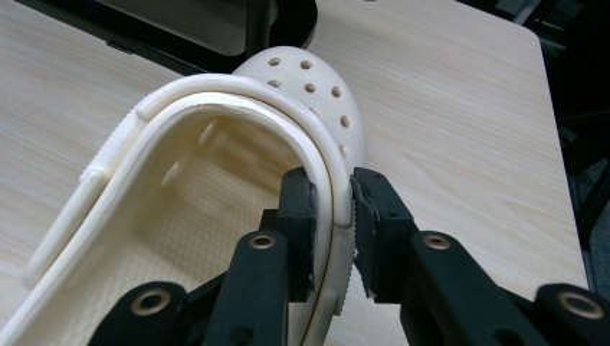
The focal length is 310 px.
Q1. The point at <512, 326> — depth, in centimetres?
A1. Approximately 4.8 cm.

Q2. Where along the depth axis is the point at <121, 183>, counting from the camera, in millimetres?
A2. Approximately 96 mm.

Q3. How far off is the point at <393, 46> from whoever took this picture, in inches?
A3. Approximately 13.7 in.

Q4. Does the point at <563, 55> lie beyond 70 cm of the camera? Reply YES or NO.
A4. YES.

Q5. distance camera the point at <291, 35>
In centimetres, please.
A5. Approximately 29.9 cm.

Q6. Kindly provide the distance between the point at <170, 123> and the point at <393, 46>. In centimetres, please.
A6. Approximately 31.2 cm.

